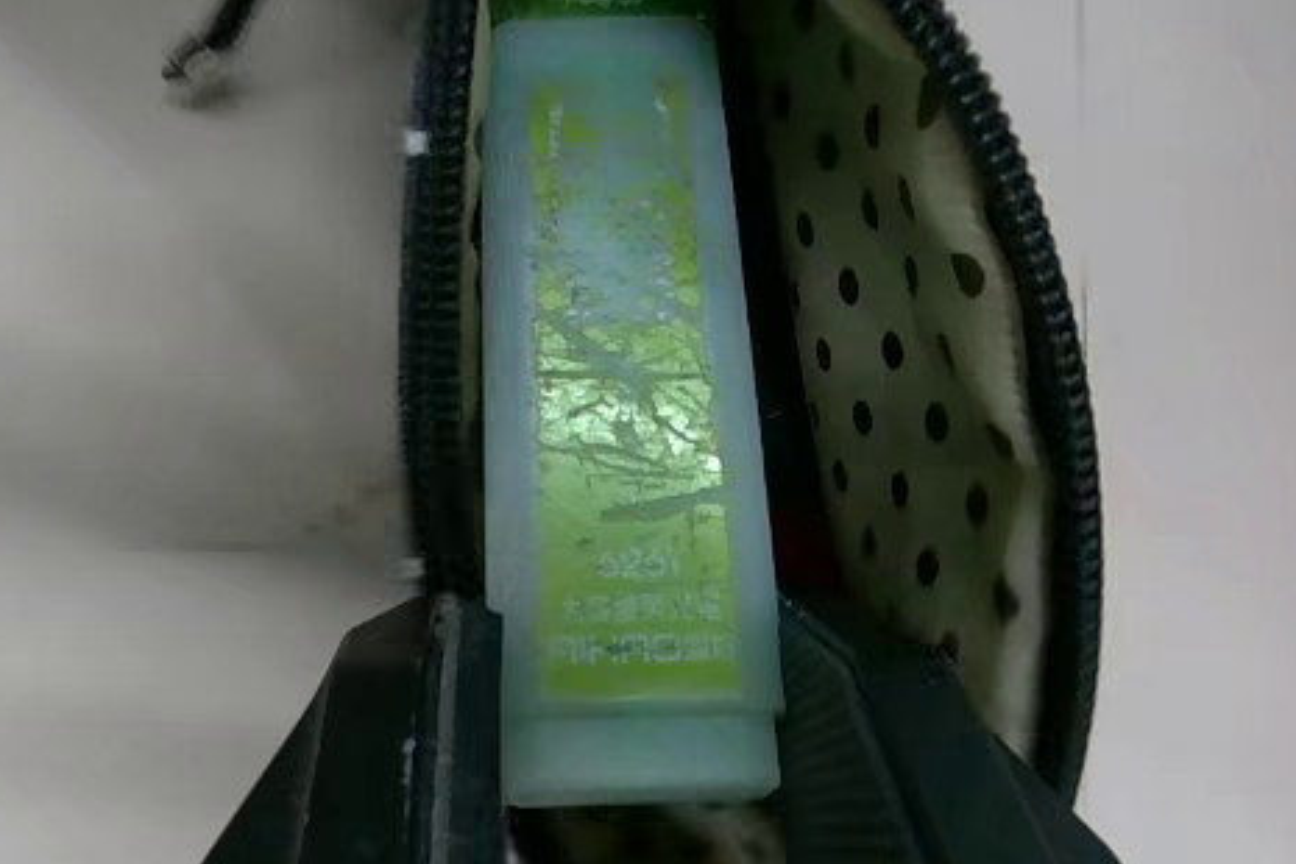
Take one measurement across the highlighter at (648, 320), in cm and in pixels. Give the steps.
Actual size ≈ 2.3 cm
Edges: (482, 332), (746, 314)
Size in pixels = √((746 - 482)² + (332 - 314)²) = 265 px
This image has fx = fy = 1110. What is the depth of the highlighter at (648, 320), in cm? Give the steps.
Distance = focal length · actual size / size in pixels = 1110 · 2.3 / 265 = 9.6 cm
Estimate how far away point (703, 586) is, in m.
0.088
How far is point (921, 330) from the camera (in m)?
0.095
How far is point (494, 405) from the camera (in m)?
0.092
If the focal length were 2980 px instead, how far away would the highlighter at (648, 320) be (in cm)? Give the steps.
Distance = focal length · actual size / size in pixels = 2980 · 2.3 / 265 = 25.9 cm
